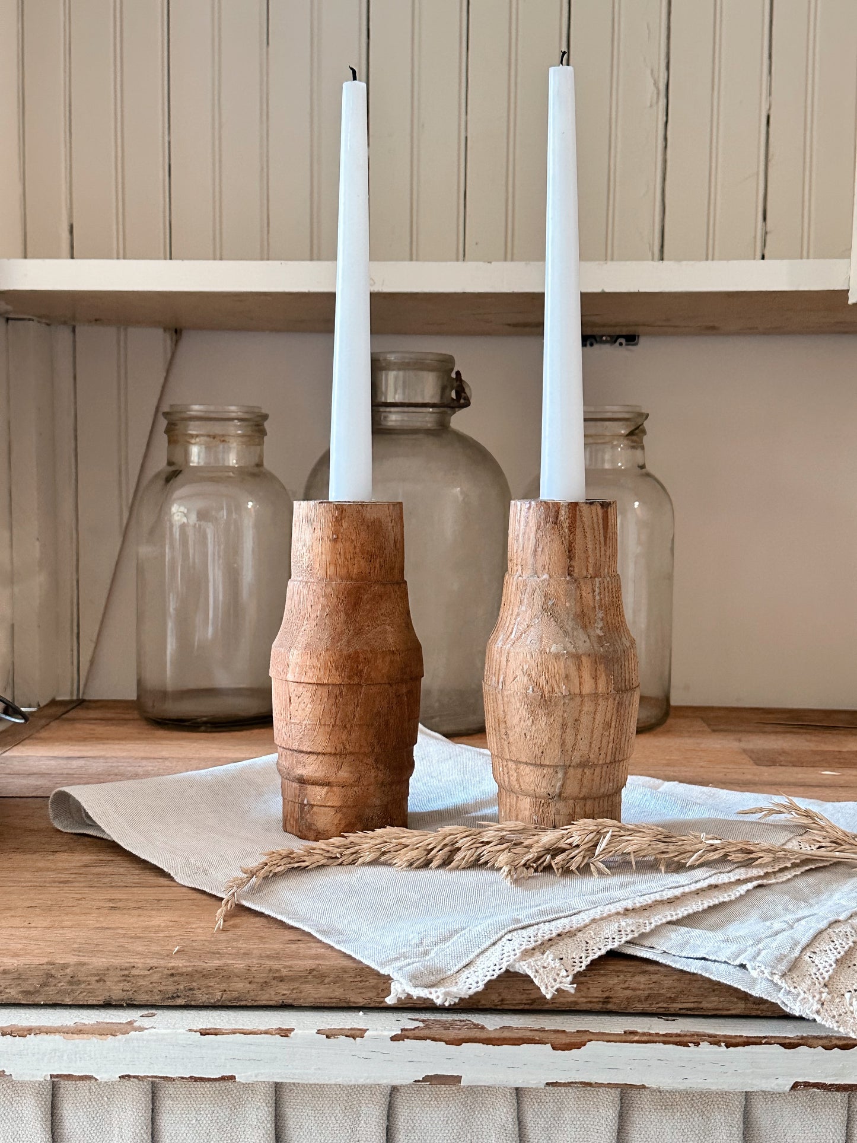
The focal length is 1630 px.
The depth of the wide-mouth glass jar near (437, 526) is 114.2 cm.
The depth of the white taper candle near (563, 306) is 80.0 cm.
The depth of the turned wood candle holder near (346, 672) is 80.8 cm.
The depth of point (155, 838) is 83.8 cm.
